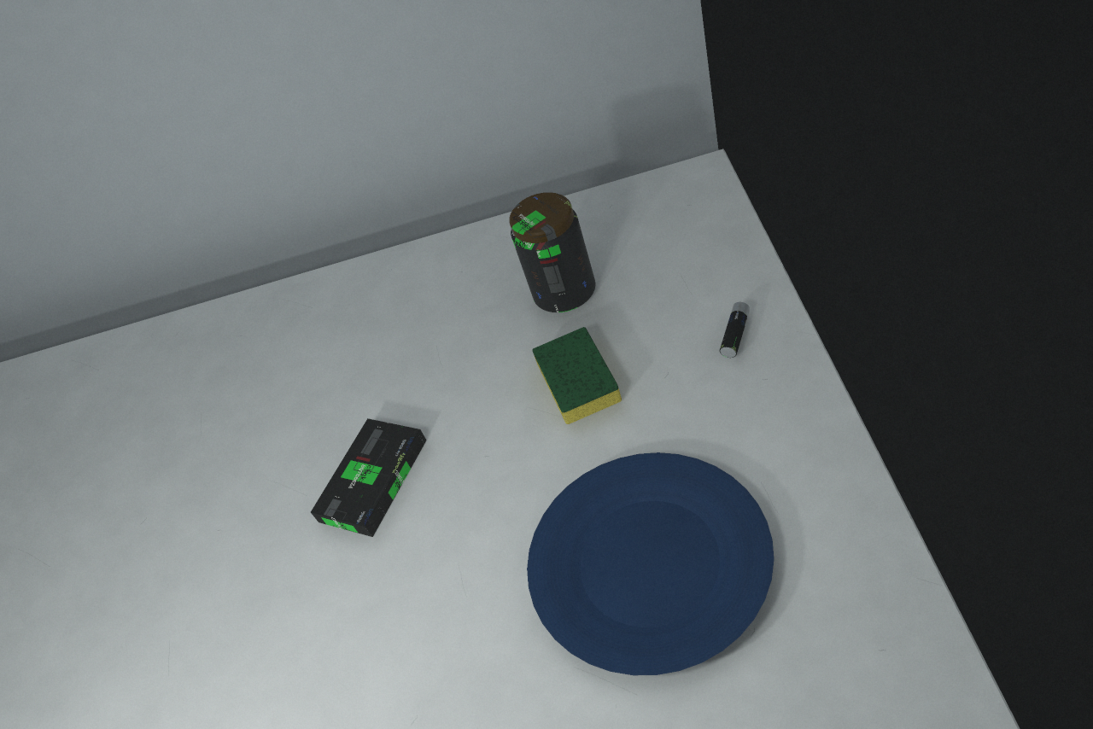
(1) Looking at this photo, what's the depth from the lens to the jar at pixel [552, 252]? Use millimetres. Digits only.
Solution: 991
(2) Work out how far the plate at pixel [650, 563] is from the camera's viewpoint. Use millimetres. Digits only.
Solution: 826
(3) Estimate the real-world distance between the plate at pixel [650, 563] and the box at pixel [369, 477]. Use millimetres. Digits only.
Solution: 308
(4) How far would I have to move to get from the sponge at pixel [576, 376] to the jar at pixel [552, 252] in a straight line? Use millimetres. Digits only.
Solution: 139
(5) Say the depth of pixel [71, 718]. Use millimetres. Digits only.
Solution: 869
